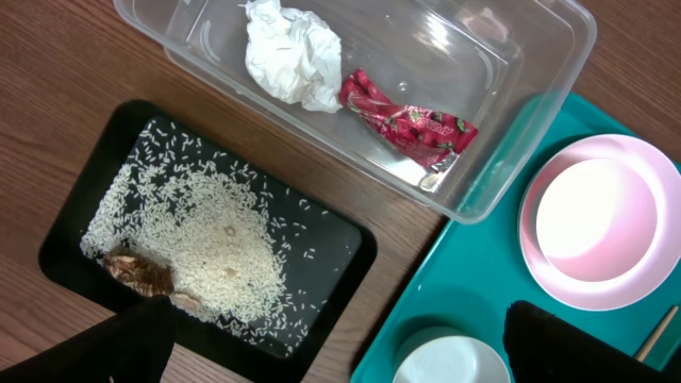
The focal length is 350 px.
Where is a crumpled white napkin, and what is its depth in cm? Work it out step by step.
Position in the image: (289, 55)
Endpoints: (245, 57), (340, 56)
Size in pixels = sqrt((340 - 245)^2 + (57 - 56)^2) = 95 px
Real size ≈ 8.6 cm
Distance from the camera = focal length * real size / size in pixels = 350 * 8.6 / 95 = 31.7 cm
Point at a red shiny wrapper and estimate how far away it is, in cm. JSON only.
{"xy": [410, 122], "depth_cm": 31.5}
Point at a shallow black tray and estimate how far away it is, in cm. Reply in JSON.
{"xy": [64, 256], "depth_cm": 33.3}
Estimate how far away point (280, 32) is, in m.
0.30
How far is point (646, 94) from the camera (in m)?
0.37
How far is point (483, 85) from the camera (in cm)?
35.8
